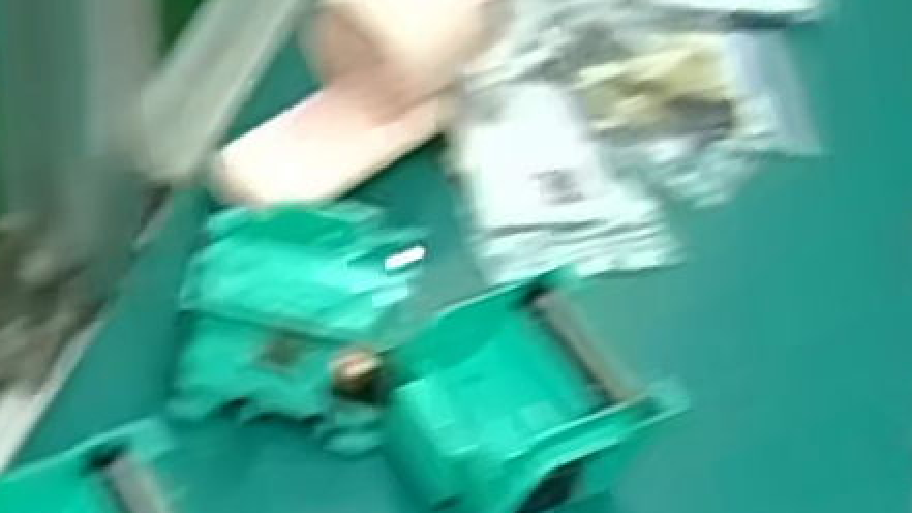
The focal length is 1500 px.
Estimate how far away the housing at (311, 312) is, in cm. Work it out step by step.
Opposite edges: (377, 207), (325, 447)
Actual size: about 8.8 cm
Size in pixels = sqrt((377 - 325)^2 + (447 - 207)^2) = 246 px
Depth = focal length * actual size / size in pixels = 1500 * 8.8 / 246 = 53.7 cm
